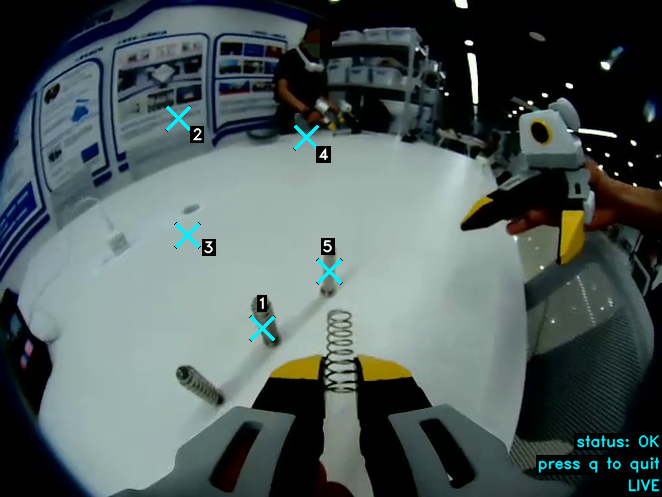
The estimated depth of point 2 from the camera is 1292 millimeters.
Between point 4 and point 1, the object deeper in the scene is point 4.
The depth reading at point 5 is 211 millimeters.
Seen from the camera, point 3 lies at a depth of 300 millimeters.
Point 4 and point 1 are 1156 millimeters apart.
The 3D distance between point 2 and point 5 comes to 2127 millimeters.
